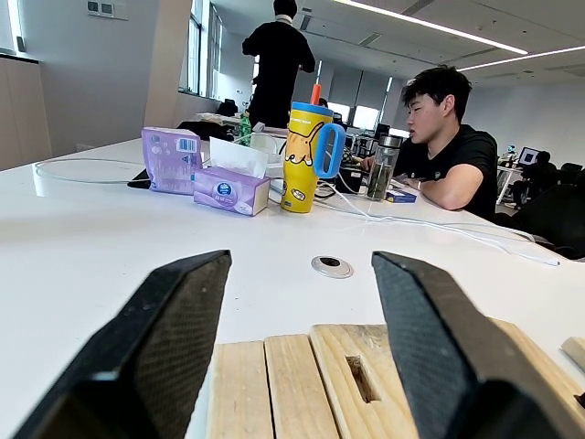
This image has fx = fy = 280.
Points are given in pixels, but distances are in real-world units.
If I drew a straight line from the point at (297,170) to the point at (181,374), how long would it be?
508mm
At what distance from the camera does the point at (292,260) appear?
373mm
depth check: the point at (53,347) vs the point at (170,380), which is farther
the point at (53,347)
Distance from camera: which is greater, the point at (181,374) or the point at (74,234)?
the point at (74,234)
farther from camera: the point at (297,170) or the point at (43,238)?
the point at (297,170)
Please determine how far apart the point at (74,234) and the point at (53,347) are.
194mm
